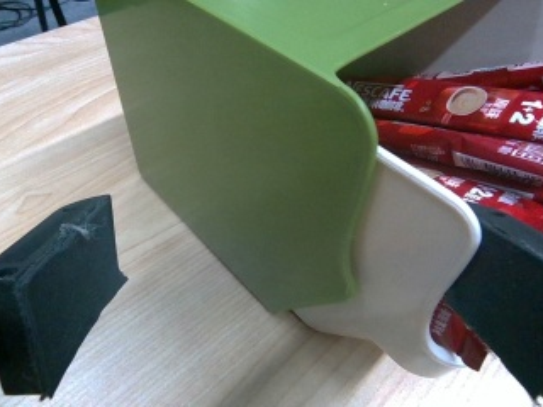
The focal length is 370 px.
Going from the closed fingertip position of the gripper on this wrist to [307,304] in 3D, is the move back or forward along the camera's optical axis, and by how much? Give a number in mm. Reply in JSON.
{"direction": "forward", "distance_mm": 30}

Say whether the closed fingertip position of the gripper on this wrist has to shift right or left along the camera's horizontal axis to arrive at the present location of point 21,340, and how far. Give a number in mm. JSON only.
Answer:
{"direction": "left", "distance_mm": 42}

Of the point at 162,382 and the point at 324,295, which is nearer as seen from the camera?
the point at 324,295

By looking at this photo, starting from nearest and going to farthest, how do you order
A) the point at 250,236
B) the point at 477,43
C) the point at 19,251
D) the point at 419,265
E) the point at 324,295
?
the point at 19,251 < the point at 419,265 < the point at 324,295 < the point at 250,236 < the point at 477,43

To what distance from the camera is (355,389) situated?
0.16 metres

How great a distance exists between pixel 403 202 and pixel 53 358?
0.08 metres

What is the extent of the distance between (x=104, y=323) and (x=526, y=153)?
0.19 m

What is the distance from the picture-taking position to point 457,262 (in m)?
0.08

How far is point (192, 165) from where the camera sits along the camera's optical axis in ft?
0.52

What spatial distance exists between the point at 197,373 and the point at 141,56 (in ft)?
0.45

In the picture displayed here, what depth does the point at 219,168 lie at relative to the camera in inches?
5.54

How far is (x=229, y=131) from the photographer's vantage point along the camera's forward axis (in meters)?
0.12

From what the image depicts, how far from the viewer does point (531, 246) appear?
6.9 cm

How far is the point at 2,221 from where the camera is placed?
0.20 meters

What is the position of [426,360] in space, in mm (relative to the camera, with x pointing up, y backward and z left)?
(-48, -115, -47)

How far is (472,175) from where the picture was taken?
0.15 m

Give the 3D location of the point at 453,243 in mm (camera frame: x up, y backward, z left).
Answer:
(-8, -81, -38)

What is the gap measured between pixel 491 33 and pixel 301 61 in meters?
0.13

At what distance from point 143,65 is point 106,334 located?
122 mm

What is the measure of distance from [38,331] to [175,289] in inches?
4.95

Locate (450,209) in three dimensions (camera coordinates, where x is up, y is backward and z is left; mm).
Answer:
(-1, -77, -36)

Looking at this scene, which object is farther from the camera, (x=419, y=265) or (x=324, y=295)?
(x=324, y=295)

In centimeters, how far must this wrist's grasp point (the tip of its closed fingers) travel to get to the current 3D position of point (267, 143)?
2.6

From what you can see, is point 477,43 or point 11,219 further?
point 11,219

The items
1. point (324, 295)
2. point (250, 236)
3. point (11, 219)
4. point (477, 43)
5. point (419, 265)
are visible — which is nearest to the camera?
point (419, 265)

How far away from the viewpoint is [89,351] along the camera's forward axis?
0.16 metres

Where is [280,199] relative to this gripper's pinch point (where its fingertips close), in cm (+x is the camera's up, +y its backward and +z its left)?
(0.9, -0.6, -0.3)
